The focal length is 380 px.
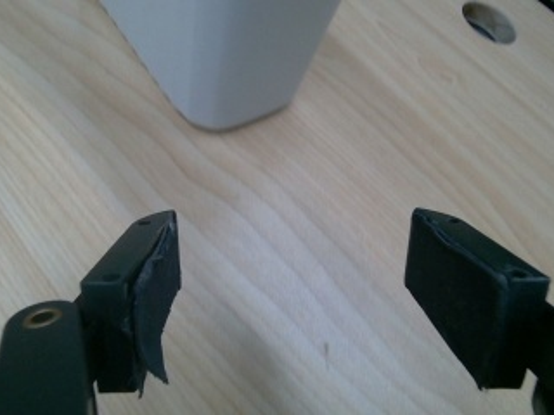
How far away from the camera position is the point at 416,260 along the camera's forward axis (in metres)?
0.094

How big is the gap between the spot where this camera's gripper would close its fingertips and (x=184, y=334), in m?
0.066

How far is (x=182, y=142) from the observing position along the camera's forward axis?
7.03 inches

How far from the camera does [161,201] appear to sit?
0.536ft

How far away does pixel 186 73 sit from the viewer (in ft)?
0.505

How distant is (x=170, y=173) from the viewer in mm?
170

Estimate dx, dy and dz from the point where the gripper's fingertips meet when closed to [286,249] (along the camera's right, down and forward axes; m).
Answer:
(0.000, 0.013, 0.057)

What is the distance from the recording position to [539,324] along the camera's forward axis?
6.9 cm

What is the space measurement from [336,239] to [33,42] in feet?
0.582

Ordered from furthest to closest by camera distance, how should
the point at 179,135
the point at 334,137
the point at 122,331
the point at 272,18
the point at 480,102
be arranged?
1. the point at 480,102
2. the point at 334,137
3. the point at 179,135
4. the point at 272,18
5. the point at 122,331

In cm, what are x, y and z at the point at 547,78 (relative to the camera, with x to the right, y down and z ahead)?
(20.7, -9.9, 29.4)

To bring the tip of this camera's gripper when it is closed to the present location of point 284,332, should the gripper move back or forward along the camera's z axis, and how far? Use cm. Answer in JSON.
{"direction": "forward", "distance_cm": 4.1}

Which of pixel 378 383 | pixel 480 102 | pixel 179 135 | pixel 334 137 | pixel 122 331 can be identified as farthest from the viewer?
pixel 480 102

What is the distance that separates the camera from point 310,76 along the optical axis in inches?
8.77

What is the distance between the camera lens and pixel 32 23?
0.185m

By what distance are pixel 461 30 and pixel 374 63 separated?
0.333 feet

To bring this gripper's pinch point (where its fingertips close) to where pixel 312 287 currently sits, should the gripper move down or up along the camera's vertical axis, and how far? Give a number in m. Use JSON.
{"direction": "down", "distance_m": 0.029}

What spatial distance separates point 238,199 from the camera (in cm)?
17.4

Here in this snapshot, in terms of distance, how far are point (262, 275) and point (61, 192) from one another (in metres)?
0.091

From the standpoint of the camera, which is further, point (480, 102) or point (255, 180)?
point (480, 102)

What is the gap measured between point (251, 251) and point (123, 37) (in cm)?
13.5

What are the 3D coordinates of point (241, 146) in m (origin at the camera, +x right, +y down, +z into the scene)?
(-0.018, -0.031, 0.187)

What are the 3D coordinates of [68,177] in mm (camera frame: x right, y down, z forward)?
(-89, -13, 156)

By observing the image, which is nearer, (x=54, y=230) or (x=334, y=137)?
(x=54, y=230)

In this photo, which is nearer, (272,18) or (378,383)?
(272,18)

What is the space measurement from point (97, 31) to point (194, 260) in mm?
135

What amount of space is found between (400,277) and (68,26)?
8.28 inches
